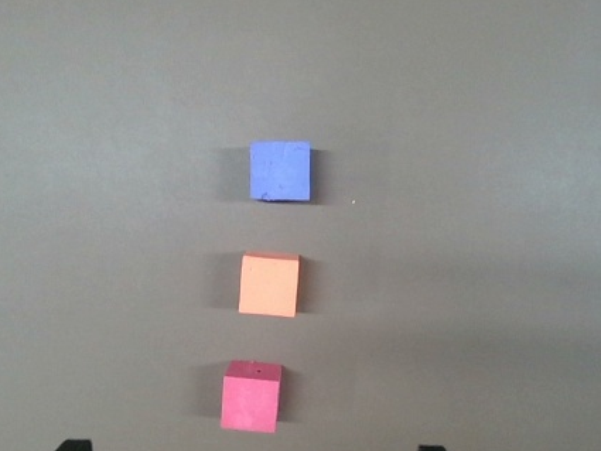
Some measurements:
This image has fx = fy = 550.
### In this image, is the red-pink cube @ (249, 382) narrower than 9 cm? (yes/no)
yes

### For a two-finger grasp, how wide is the orange block, in centimeters?
It measures about 5.9 cm.

### Grasp planning: width of the purple-blue cube @ (280, 163), in centimeters?
Best guess: 6.1 cm.

